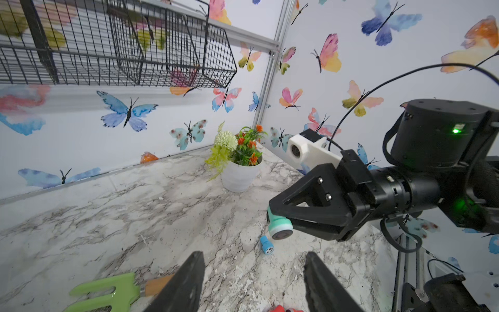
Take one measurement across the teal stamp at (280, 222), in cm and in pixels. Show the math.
Real span ≈ 2.1 cm
Endpoints: (269, 223), (290, 222)
Span in the image = sqrt((290 - 269)^2 + (223 - 222)^2) = 21 px
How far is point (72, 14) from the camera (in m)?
0.326
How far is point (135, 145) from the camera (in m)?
0.539
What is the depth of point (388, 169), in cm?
18.0
